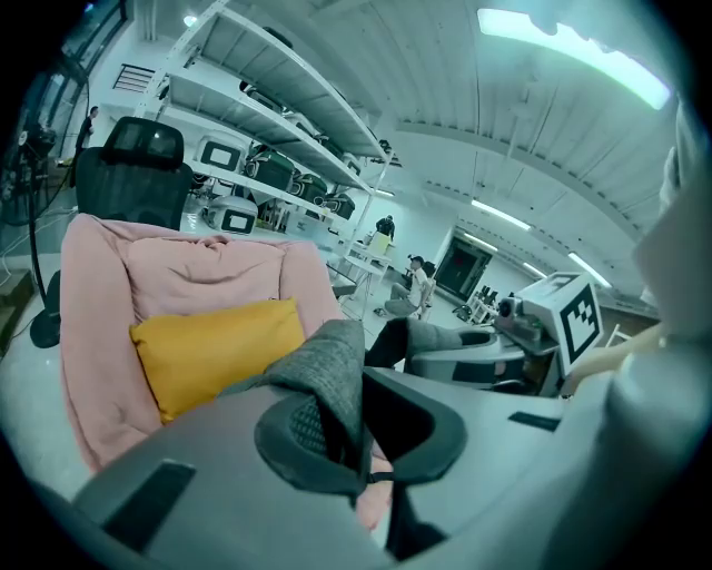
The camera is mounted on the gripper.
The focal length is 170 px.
estimated 3D distance, the surface at (362, 219) to the surface at (288, 316): 172 cm
Euclidean the surface at (368, 301)–the surface at (352, 153): 227 cm
farther one between the surface at (411, 163) and the surface at (362, 219): The surface at (411, 163)
estimated depth of the surface at (368, 301): 291 cm
closer one (the surface at (313, 238), the surface at (288, 316)): The surface at (288, 316)
viewer distance to the surface at (352, 153): 182 cm
the surface at (343, 305) z-depth: 235 cm
